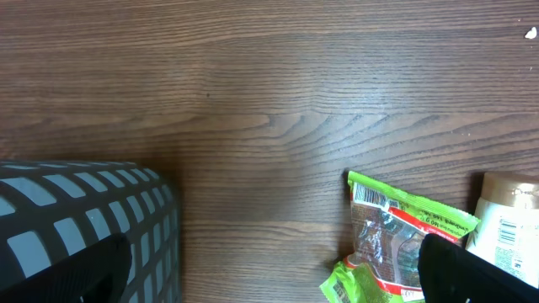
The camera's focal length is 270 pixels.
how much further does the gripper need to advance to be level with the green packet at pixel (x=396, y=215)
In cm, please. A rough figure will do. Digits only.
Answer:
15
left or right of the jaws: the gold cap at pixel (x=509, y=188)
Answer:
right
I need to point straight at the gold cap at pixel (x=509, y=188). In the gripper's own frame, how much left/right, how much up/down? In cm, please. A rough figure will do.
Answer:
right: 23 / down: 7
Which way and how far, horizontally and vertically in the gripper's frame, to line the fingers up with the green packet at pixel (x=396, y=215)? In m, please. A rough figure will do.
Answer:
right: 0.13 / down: 0.11
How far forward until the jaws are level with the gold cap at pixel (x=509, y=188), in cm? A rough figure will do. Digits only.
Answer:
15
